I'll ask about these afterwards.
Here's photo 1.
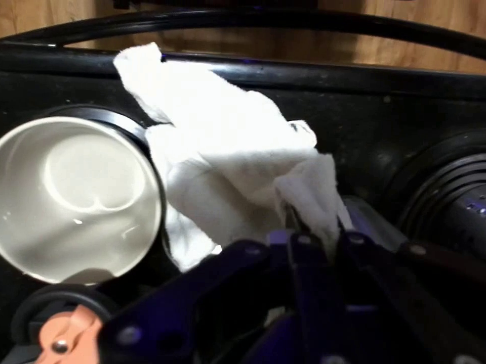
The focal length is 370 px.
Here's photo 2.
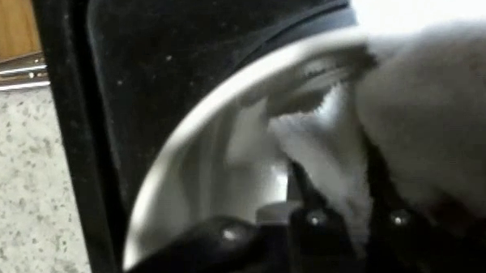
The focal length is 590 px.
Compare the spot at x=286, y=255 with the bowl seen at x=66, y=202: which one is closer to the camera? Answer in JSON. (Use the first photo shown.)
{"value": "spot at x=286, y=255"}
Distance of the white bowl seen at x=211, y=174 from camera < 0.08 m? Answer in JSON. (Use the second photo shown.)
{"value": false}
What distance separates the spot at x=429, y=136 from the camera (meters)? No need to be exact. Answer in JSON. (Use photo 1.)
{"value_m": 0.42}
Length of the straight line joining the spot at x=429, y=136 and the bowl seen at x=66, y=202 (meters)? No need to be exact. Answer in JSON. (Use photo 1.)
{"value_m": 0.41}
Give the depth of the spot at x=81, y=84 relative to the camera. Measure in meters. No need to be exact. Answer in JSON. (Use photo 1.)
{"value_m": 0.38}
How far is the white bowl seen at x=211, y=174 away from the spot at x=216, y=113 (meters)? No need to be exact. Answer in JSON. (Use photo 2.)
{"value_m": 0.04}
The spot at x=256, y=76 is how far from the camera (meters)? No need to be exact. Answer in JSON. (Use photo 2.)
{"value_m": 0.14}
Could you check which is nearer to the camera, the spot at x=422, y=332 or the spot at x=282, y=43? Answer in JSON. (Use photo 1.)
{"value": "spot at x=422, y=332"}
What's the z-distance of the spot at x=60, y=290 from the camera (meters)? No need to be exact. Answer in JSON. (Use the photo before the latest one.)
{"value_m": 0.28}
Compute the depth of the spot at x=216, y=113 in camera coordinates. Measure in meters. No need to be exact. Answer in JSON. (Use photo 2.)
{"value_m": 0.15}
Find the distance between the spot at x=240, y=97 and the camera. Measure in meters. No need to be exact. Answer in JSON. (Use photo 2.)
{"value_m": 0.14}
